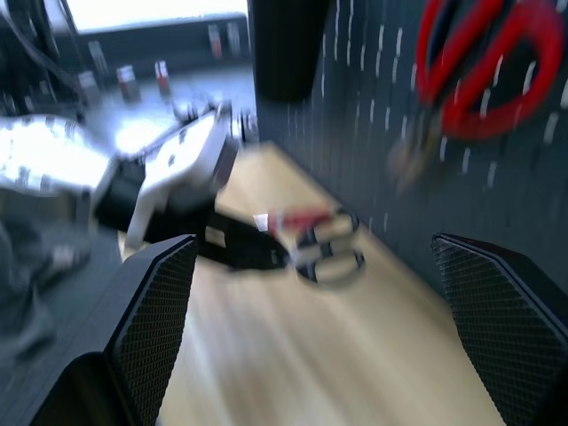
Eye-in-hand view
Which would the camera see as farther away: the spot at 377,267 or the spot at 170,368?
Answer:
spot at 377,267
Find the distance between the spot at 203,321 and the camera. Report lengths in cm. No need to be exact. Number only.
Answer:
35
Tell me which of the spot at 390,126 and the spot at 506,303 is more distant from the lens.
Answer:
spot at 390,126
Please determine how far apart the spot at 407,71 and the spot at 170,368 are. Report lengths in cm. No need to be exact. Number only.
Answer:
30
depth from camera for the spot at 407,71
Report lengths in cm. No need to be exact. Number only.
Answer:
30
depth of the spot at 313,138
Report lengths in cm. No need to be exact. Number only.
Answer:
49
